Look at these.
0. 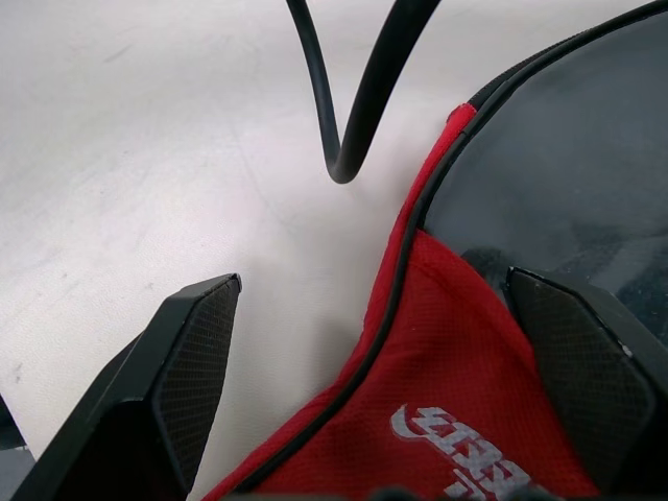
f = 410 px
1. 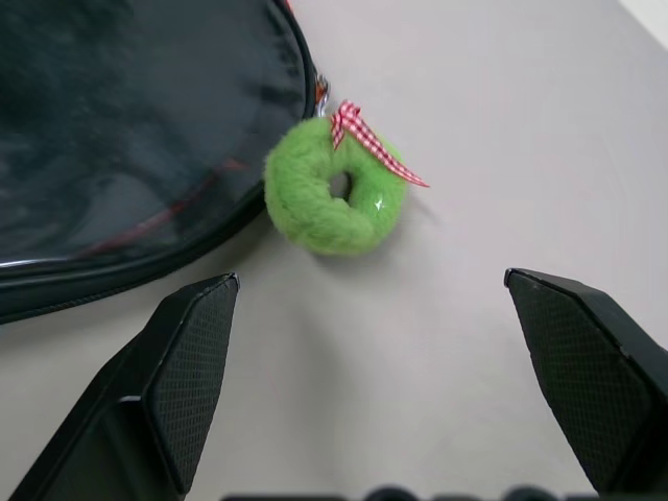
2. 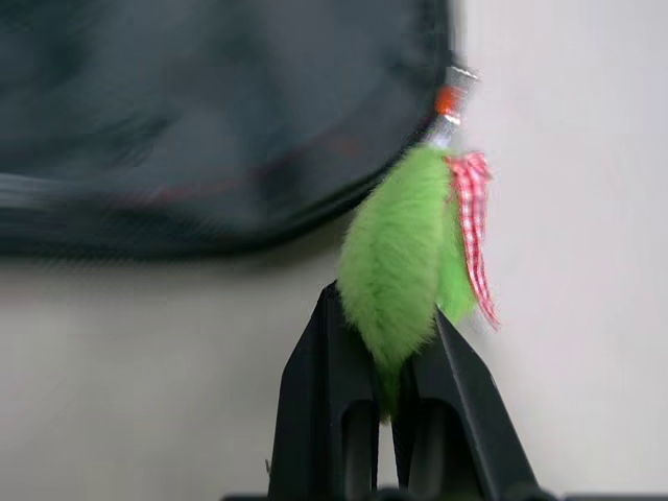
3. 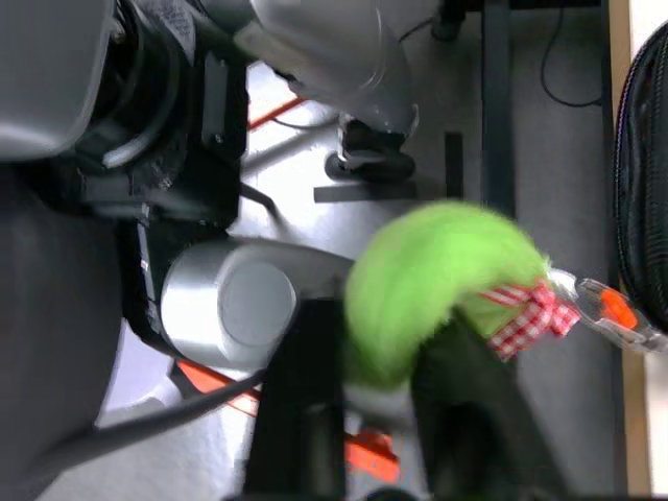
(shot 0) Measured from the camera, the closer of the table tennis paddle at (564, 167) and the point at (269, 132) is the table tennis paddle at (564, 167).
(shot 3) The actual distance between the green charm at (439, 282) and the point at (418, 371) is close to 1.6 centimetres.
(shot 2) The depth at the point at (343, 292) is 7.1 centimetres.
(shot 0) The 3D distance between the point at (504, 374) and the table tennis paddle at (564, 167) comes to 5.7 centimetres.
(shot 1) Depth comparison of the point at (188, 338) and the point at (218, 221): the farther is the point at (218, 221).
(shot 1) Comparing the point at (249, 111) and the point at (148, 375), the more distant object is the point at (249, 111).
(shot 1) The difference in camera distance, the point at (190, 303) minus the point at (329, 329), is -9.5 centimetres.
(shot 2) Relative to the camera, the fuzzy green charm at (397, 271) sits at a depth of 6.7 centimetres.
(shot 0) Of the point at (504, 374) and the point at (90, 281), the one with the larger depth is the point at (90, 281).
